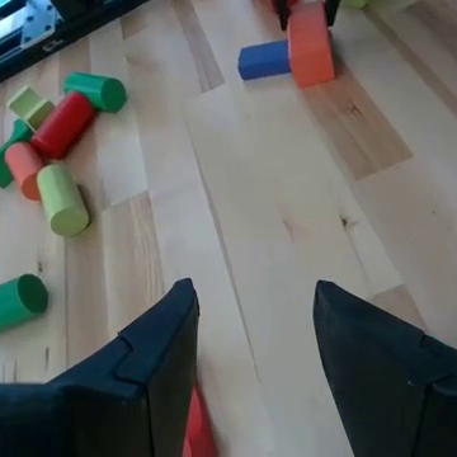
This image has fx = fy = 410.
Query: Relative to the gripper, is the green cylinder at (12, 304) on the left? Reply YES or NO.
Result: YES
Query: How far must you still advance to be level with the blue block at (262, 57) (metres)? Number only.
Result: 0.262
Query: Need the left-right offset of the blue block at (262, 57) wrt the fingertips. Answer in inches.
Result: right 1.0
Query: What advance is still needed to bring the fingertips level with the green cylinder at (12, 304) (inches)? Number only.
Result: 5.9
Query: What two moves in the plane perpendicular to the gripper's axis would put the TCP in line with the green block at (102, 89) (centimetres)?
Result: left 11.6 / up 5.1
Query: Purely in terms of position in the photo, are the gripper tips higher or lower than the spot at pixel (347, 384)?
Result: higher
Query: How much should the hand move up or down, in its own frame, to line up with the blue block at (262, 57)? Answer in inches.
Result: up 3.0
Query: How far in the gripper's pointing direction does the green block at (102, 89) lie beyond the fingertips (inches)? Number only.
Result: 11.7
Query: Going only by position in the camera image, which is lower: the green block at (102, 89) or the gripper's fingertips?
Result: the gripper's fingertips
